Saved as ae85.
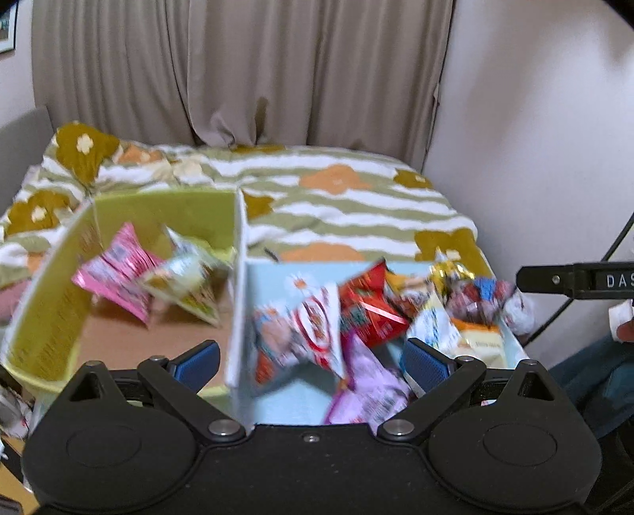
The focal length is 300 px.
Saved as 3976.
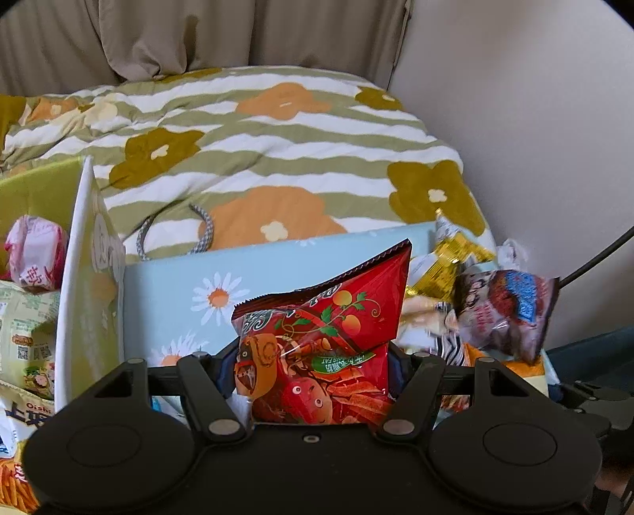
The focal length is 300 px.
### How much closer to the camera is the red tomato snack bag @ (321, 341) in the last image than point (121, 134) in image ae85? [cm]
106.8

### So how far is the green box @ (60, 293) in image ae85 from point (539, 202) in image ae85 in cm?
122.5

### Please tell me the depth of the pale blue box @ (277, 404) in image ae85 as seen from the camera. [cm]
30.6

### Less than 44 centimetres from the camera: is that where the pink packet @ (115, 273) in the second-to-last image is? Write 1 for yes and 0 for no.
1

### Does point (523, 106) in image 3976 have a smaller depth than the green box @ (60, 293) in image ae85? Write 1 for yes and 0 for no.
0

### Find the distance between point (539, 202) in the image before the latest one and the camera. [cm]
76.8

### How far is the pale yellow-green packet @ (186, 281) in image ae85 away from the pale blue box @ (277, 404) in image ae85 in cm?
17.7

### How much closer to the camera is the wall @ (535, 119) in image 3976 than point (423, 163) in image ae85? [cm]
91.0

